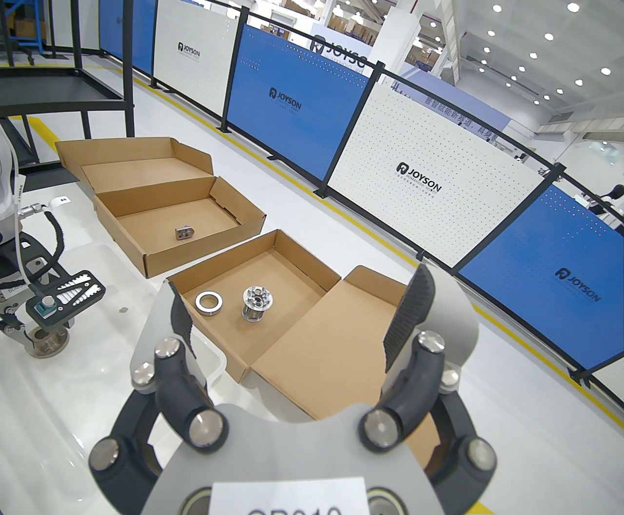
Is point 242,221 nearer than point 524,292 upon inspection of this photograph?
Yes

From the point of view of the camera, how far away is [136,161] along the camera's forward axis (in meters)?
0.578

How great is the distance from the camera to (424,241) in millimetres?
1010

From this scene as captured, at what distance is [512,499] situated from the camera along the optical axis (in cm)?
38.6

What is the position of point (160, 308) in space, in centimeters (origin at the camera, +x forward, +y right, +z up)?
(9.5, -6.0, -2.1)

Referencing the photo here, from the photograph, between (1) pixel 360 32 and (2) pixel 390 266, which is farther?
(1) pixel 360 32

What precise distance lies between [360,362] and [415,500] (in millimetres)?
359

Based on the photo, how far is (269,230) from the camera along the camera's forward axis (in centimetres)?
71.6

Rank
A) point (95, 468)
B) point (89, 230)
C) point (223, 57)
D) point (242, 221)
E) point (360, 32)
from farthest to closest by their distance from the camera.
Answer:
point (360, 32)
point (223, 57)
point (242, 221)
point (89, 230)
point (95, 468)

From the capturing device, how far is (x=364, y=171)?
3.411 ft

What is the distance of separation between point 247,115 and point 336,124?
50.5cm

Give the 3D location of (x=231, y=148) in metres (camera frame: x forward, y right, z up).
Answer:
(1.120, -0.366, 0.515)

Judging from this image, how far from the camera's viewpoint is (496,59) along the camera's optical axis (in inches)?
115.50

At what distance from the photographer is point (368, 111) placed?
3.143ft

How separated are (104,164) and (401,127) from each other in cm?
97.3

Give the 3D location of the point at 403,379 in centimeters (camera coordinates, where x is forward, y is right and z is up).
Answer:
(7.0, 2.9, -3.6)

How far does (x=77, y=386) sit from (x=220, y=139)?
3.731ft

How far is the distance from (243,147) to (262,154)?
10.3cm

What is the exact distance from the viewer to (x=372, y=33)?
7.547 ft

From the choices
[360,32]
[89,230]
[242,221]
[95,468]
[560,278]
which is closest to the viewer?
[95,468]

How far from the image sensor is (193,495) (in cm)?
4.7

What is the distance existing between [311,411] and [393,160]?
0.960m
